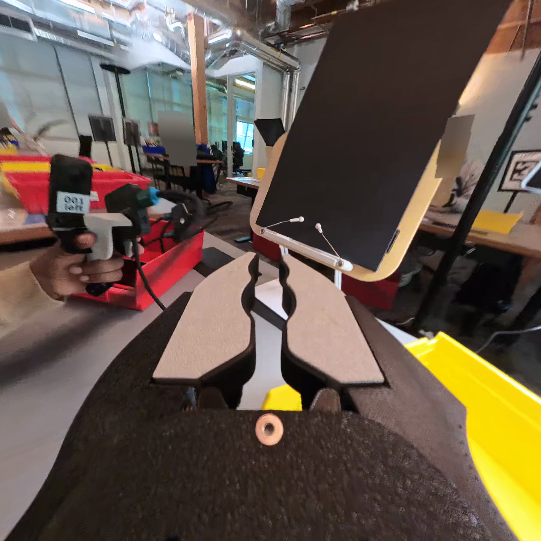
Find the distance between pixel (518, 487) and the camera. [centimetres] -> I'd say 26.0 cm.
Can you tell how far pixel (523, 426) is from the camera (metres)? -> Depth: 0.257 m.
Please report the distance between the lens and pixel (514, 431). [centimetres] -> Maybe 26.3 cm.
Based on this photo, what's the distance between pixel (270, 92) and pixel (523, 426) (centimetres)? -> That's roughly 596.3 cm.
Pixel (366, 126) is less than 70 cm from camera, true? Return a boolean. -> true
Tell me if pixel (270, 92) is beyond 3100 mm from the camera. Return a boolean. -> true
